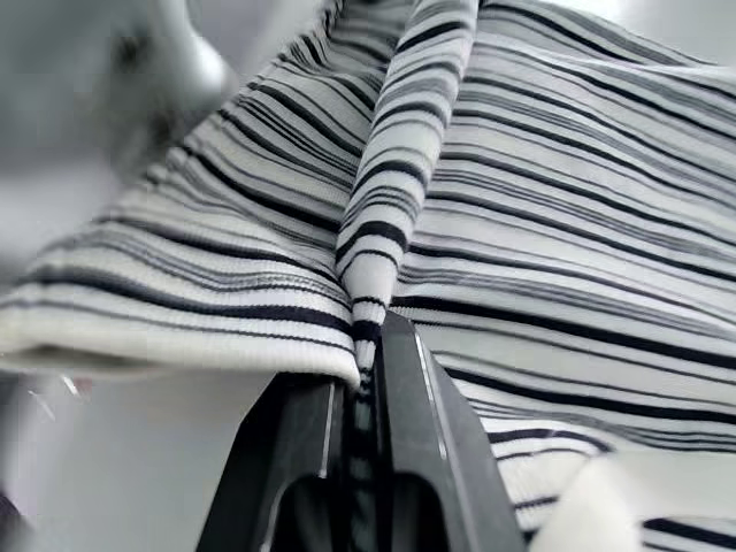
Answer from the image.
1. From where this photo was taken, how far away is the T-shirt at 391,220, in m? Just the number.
0.084
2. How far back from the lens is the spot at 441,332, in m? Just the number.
0.098
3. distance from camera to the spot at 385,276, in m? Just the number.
0.078
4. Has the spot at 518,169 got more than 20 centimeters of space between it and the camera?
No
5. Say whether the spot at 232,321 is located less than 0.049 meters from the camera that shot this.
No
